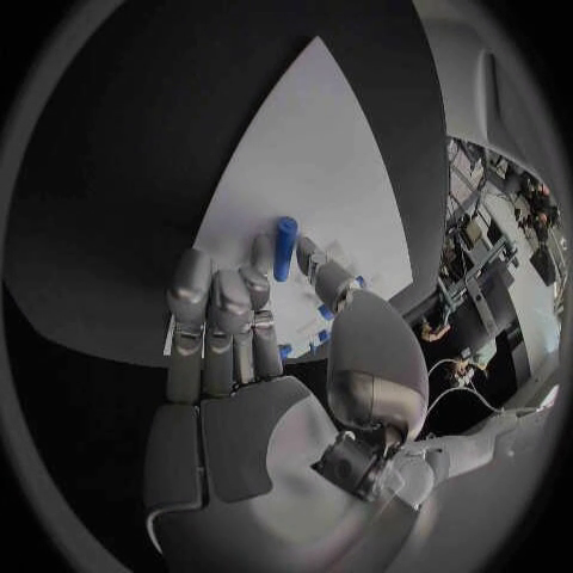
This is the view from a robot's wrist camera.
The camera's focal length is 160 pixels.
Question: Which sits closer to the camera, the point at 291,355 or the small blue peg at pixel 285,250, in this frame? Answer in JSON.
Answer: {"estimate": "small blue peg at pixel 285,250"}

Question: Report the depth value at the point at 352,136. Report lengths in m. Answer in JSON.
Answer: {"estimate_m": 0.079}

Question: what depth is the point at 309,228 at
Report lengths in m. Answer in JSON.
Answer: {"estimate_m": 0.129}

Question: How far does the point at 316,167 lie from the point of view of this shot in m? Answer in JSON.
Answer: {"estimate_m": 0.092}

